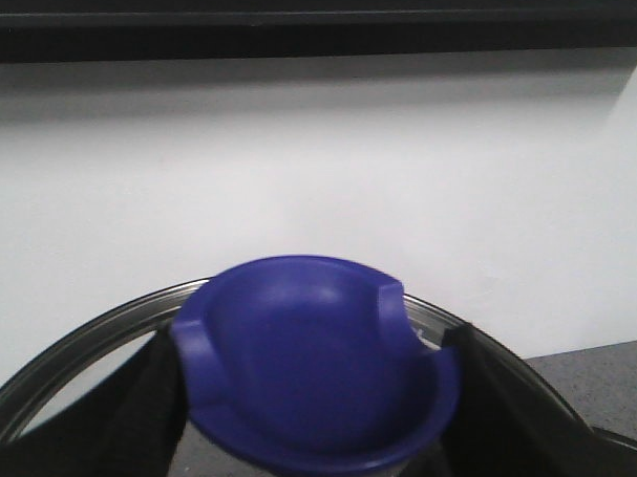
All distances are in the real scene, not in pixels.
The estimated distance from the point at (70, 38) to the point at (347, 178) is 20.1 cm.
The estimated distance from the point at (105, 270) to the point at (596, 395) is 42.5 cm.
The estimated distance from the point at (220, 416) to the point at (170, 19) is 21.0 cm.
